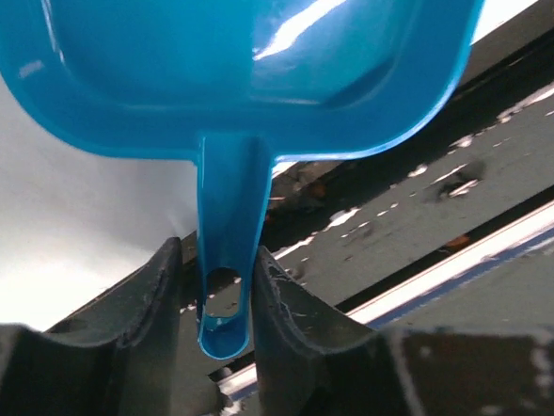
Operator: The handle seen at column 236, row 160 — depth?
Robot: About 11.9 centimeters from the camera.
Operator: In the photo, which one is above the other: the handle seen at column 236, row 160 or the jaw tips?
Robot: In the photo, the handle seen at column 236, row 160 is above the jaw tips.
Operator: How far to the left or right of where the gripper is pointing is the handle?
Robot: Something like 0.6 centimeters to the right.
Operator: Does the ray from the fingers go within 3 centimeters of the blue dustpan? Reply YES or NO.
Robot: NO.
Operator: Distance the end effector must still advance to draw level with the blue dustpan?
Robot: 2.6 centimeters or so.
